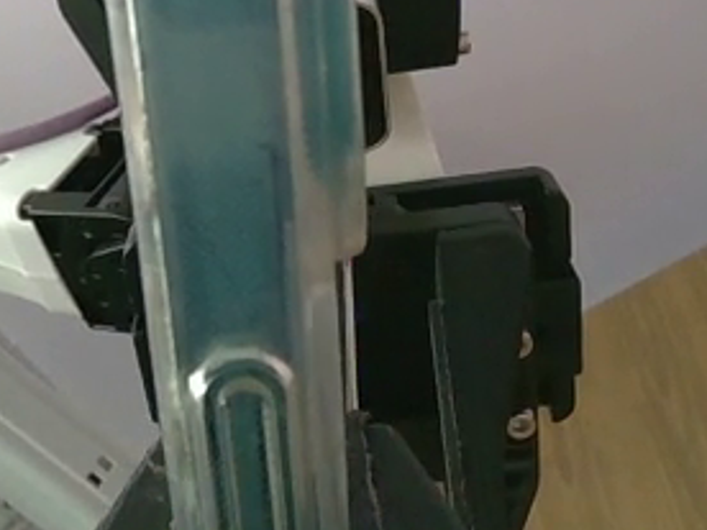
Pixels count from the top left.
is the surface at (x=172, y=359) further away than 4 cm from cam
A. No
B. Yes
B.
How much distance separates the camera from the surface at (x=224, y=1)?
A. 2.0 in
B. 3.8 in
A.
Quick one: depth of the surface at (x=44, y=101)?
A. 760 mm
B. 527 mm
A.
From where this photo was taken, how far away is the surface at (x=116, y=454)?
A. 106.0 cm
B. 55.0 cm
B.
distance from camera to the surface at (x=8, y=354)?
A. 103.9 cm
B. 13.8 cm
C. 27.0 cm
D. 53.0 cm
D.
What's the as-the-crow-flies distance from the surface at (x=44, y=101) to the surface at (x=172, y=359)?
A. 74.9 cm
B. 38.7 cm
A.
